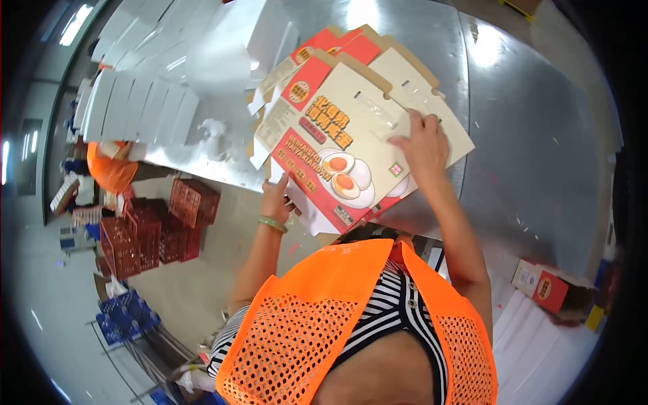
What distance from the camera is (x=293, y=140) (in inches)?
19.65

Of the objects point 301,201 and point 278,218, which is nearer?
point 278,218

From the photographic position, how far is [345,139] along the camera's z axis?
43.7 cm

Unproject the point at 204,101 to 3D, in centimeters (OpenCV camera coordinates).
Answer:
(-47.9, -43.8, 76.4)

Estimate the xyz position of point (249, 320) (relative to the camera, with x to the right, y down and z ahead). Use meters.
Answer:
(-0.063, 0.121, 0.175)

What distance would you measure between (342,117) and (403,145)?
152 mm

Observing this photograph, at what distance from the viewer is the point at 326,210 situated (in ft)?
1.602

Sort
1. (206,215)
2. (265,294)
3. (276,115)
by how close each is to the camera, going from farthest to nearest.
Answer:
(206,215) > (276,115) > (265,294)

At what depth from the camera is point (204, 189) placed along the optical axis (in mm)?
1635

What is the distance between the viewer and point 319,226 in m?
0.503

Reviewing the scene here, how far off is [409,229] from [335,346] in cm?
43.9

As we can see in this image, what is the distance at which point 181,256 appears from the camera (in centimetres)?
163.0

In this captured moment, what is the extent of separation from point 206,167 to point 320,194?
0.549 meters

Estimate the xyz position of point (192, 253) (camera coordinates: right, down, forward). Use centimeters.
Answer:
(-115.0, 52.1, 171.3)

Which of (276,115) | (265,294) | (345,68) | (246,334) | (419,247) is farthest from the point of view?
(419,247)

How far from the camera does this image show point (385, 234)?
1.080 metres

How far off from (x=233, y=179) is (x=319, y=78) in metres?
0.469

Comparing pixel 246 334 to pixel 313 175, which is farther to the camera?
pixel 313 175

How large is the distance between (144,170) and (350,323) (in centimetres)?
217.7

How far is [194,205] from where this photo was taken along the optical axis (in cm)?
150.6

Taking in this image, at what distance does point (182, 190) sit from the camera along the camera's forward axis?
155.5 cm

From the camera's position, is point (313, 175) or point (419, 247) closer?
point (313, 175)

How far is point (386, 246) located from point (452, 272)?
0.511 ft
